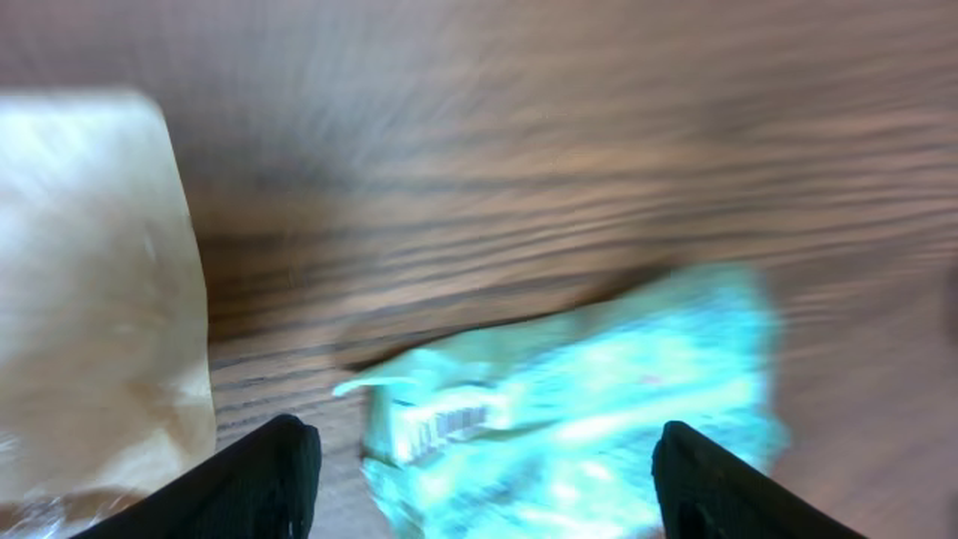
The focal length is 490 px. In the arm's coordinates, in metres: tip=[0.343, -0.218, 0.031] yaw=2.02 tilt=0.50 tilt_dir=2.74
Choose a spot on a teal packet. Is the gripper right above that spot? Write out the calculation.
Teal packet: pixel (520, 412)
Going straight down, the gripper lands at: (439, 398)
Gap right in the image ~ 0.022 m
Gap up in the image ~ -0.006 m
Image right, in the arm's axes = (cos(yaw), sin(yaw)) = (cos(2.02), sin(2.02)) = (-0.434, 0.901)
Image up, in the arm's axes = (-sin(yaw), cos(yaw)) = (-0.901, -0.434)
Move = gap right * image right + gap up * image up = 0.022 * (-0.434, 0.901) + (-0.006) * (-0.901, -0.434) = (-0.004, 0.022) m
Target = tip + move = (0.343, -0.218) + (-0.004, 0.022) = (0.339, -0.196) m
Distance to move = sqrt((-0.004)**2 + 0.022**2) = 0.022 m
Lined up (within 0.02 m)? 0.022 >= 0.02, so no
